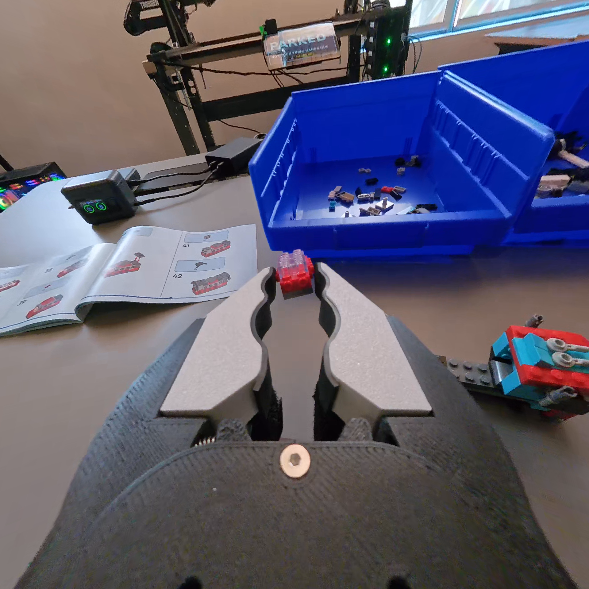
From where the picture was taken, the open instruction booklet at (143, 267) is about 248 mm away.
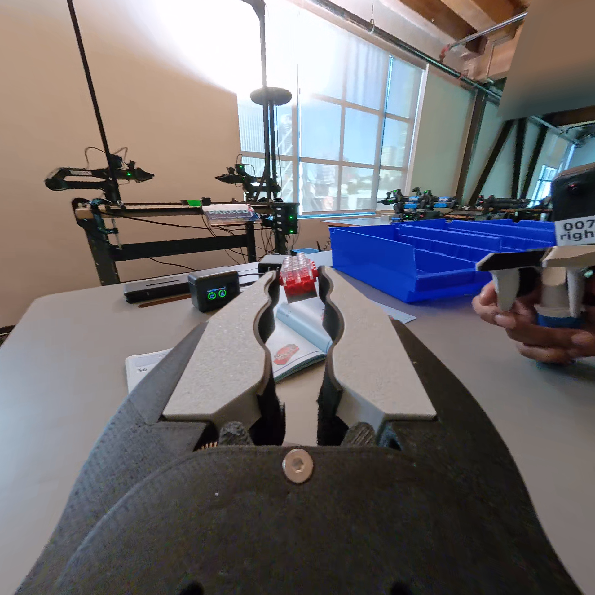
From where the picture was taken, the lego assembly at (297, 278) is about 128 mm away.
